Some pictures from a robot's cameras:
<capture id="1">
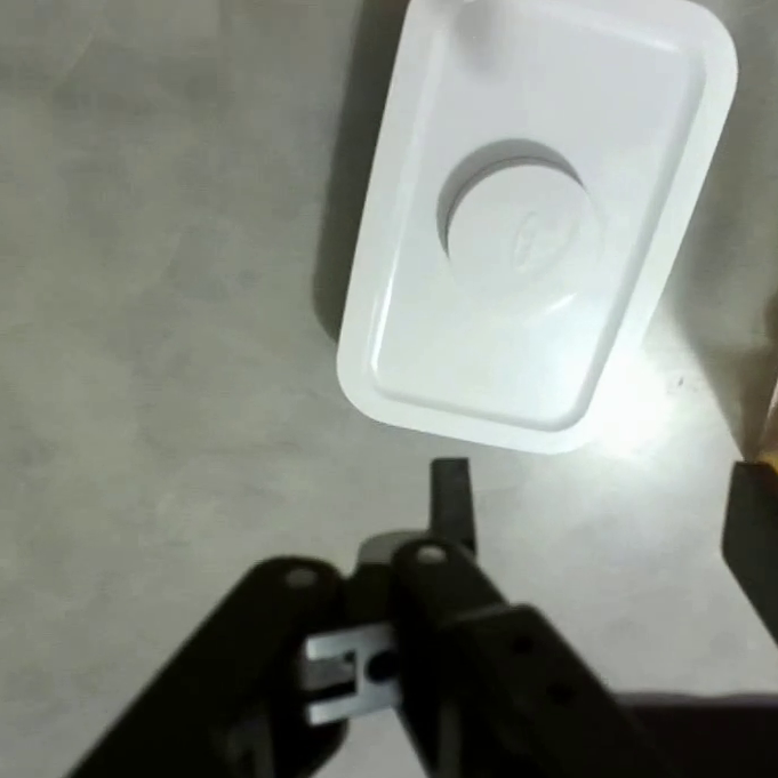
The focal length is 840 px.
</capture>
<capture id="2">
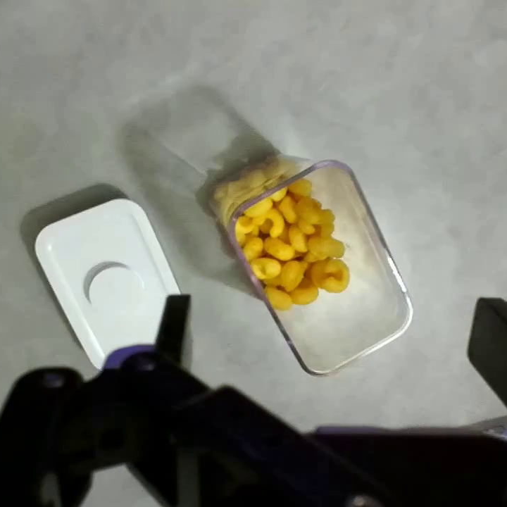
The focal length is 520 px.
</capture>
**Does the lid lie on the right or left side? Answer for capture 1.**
right

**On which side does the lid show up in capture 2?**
left

